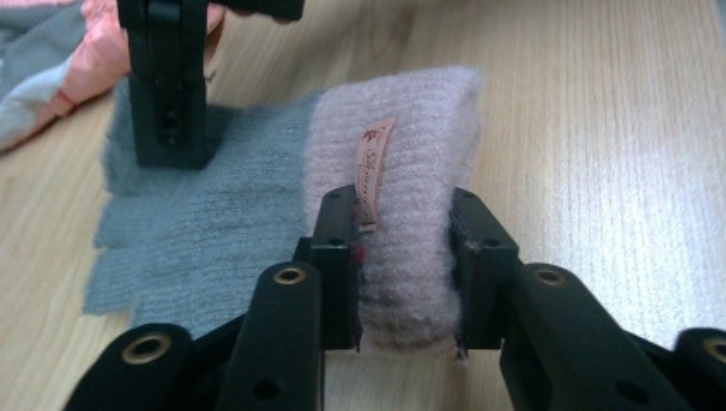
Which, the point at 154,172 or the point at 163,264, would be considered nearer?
the point at 163,264

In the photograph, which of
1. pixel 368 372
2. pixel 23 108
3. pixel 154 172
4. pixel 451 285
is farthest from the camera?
pixel 23 108

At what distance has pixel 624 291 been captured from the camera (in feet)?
0.335

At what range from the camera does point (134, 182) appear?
15.6 cm

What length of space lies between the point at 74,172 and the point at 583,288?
251 millimetres

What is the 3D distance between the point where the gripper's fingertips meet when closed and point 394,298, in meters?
0.028

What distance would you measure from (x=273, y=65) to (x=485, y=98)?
0.112 m

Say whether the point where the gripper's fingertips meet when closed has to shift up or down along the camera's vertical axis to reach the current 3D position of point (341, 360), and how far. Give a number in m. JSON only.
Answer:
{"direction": "down", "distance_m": 0.042}

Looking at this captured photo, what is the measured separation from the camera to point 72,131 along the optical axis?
0.229m

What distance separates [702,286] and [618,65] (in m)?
0.080

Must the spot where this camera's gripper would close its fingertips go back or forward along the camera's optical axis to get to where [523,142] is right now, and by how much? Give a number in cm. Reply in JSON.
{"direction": "forward", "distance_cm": 1.8}

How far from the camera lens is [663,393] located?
0.148 ft

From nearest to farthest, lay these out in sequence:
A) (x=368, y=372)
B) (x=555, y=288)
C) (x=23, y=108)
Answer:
(x=555, y=288)
(x=368, y=372)
(x=23, y=108)

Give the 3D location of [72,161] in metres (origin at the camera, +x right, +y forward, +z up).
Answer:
(-0.169, 0.215, 0.026)

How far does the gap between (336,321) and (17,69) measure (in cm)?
26.2

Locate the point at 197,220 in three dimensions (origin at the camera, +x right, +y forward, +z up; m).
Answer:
(-0.060, 0.136, -0.005)

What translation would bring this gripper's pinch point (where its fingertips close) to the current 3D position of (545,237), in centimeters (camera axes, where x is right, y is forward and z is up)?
(4.7, 0.2, -0.2)

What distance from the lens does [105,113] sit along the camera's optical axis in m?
0.226

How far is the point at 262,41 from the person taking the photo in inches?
8.20

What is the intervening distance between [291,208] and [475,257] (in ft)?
0.231

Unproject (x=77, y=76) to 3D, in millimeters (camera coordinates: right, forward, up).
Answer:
(-164, 212, 75)

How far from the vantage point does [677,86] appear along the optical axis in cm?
12.3

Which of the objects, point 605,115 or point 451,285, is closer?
point 451,285

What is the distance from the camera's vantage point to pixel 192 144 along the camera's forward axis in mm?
134

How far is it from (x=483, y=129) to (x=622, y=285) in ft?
0.223

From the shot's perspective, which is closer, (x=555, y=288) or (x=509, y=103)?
(x=555, y=288)

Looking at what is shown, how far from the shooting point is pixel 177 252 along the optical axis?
134mm
